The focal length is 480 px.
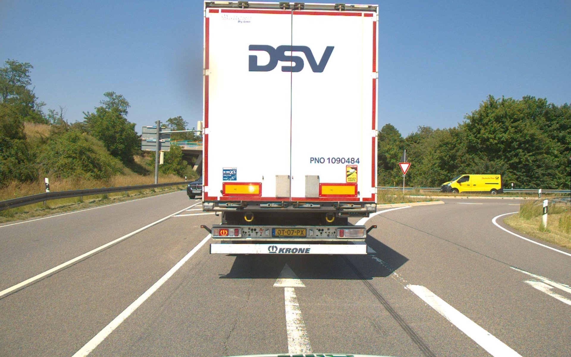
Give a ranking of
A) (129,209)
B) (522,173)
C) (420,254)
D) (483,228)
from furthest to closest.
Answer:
(522,173) > (129,209) > (483,228) > (420,254)

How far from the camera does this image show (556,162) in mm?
50755

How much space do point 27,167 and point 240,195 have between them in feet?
81.4

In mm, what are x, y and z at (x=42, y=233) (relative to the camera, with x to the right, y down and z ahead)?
(-6391, 1437, 12386)

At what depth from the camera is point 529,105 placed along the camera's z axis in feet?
177

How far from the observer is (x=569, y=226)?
58.8 feet

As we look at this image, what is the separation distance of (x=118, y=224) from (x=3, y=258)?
6.00 metres

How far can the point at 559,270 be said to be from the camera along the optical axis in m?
8.43

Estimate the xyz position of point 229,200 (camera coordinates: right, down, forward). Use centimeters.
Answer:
(-87, 35, 695)

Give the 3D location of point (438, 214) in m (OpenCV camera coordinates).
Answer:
(6.77, 1.67, 21.96)

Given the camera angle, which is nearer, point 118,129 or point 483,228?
point 483,228

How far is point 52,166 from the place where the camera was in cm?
3300

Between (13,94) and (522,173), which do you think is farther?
(13,94)

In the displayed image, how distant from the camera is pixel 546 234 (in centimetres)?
1435

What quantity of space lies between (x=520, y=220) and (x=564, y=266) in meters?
11.8

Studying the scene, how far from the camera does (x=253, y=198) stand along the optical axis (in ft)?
22.8

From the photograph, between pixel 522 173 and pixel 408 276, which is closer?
pixel 408 276

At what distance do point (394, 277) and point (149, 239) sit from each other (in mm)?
6337

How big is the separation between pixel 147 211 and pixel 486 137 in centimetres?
4209

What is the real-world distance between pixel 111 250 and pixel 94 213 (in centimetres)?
1000

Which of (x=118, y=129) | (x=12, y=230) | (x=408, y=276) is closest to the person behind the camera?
(x=408, y=276)

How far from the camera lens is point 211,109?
708 centimetres

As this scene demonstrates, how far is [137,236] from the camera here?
11921 millimetres
